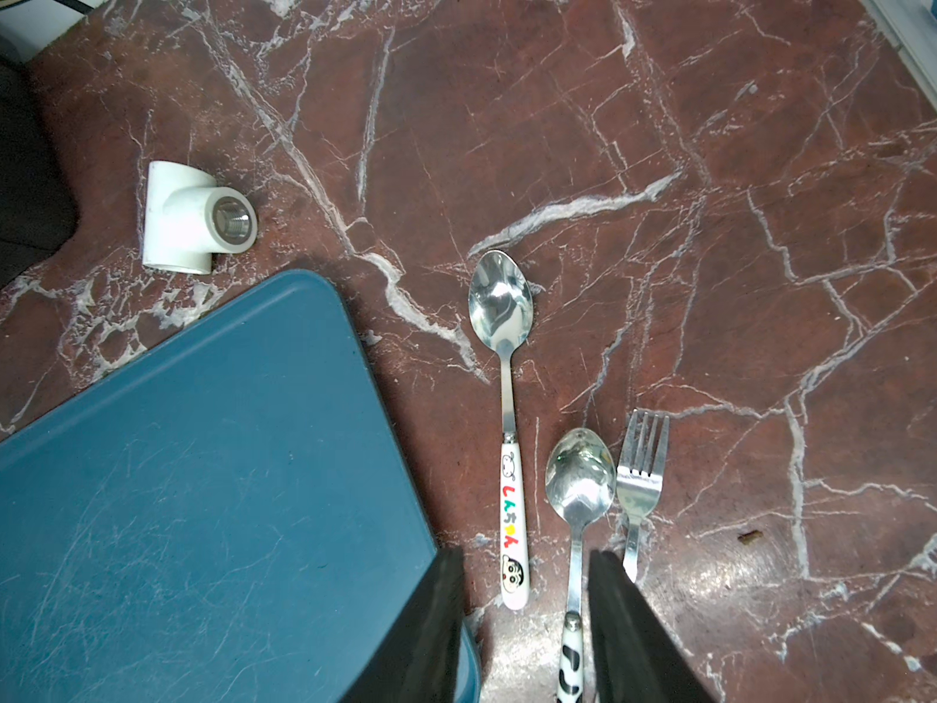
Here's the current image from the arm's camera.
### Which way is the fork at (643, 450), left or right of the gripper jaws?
right

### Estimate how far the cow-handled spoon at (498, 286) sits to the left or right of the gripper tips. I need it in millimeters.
15 millimeters left

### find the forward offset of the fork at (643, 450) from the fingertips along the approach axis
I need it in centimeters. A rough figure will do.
approximately 11 centimeters

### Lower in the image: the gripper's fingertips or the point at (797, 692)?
the point at (797, 692)

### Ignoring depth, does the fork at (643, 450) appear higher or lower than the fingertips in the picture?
higher

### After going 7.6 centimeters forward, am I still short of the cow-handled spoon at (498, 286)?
yes

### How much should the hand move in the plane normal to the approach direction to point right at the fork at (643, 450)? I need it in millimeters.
64 millimeters right / 54 millimeters down

